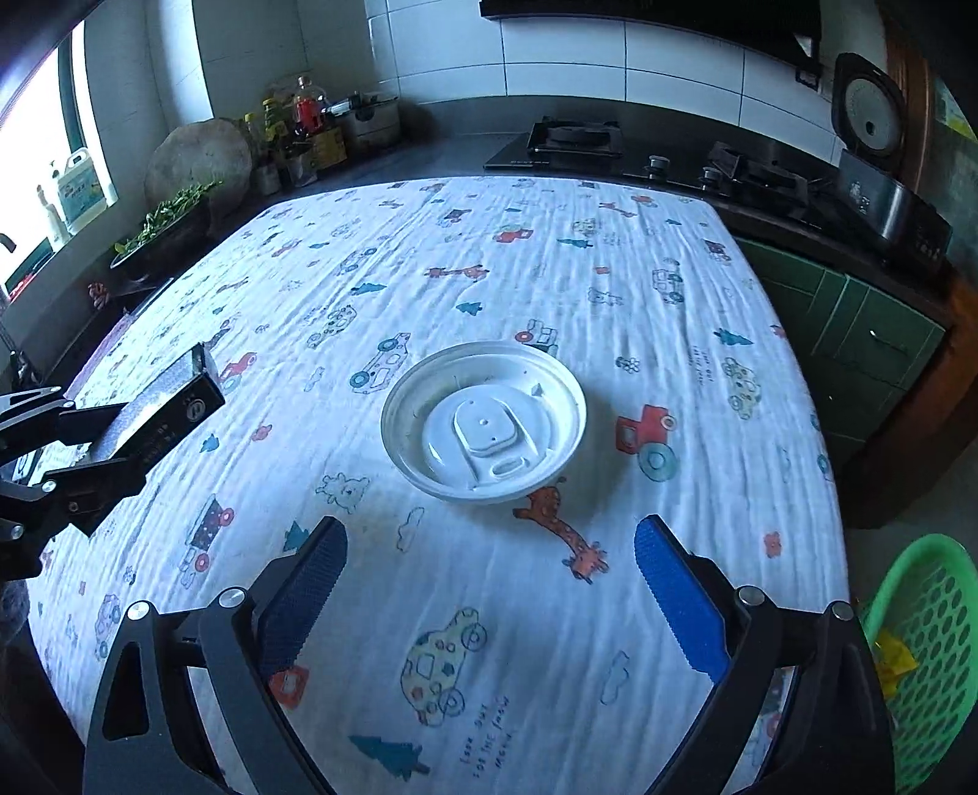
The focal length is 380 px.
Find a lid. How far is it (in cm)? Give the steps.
Location: (483, 421)
Edges: (381, 422), (585, 422)
Size in the image = 585 - 381 = 204 px
Real size ≈ 9.5 cm
Depth = focal length × real size / size in the image = 380 × 9.5 / 204 = 17.7 cm
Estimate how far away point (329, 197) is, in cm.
52.3
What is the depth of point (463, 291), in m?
0.270
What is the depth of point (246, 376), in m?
0.237
